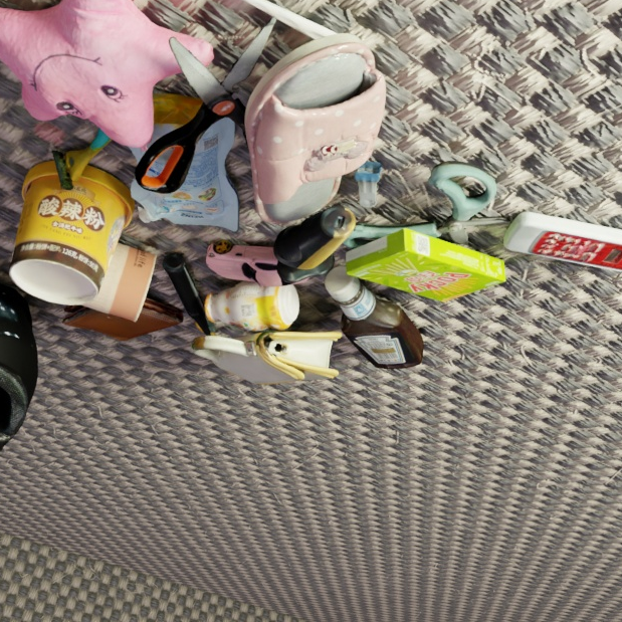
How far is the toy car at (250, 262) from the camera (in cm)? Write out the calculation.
Opposite edges: (205, 260), (307, 274)
True size across the line of sight ≈ 11.6 cm
Size in pixels = √((307 − 205)² + (274 − 260)²) = 103 px
Focal length ≈ 920 px
Depth = focal length × true size ÷ size in pixels = 920 × 11.6 ÷ 103 = 103.6 cm
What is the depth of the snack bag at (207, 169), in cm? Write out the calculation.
Opposite edges: (181, 94), (181, 225)
True size across the line of sight ≈ 12.6 cm
Size in pixels = 225 − 94 = 131 px
Depth = focal length × true size ÷ size in pixels = 920 × 12.6 ÷ 131 = 88.5 cm
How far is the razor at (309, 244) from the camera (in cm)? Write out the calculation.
Opposite edges: (275, 258), (356, 218)
True size across the line of sight ≈ 8.9 cm
Size in pixels = √((356 − 275)² + (258 − 218)²) = 90 px
Depth = focal length × true size ÷ size in pixels = 920 × 8.9 ÷ 90 = 91.0 cm
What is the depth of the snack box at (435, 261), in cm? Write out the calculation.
Opposite edges: (360, 246), (497, 284)
True size across the line of sight ≈ 14.7 cm
Size in pixels = √((497 − 360)² + (284 − 246)²) = 142 px
Depth = focal length × true size ÷ size in pixels = 920 × 14.7 ÷ 142 = 95.2 cm
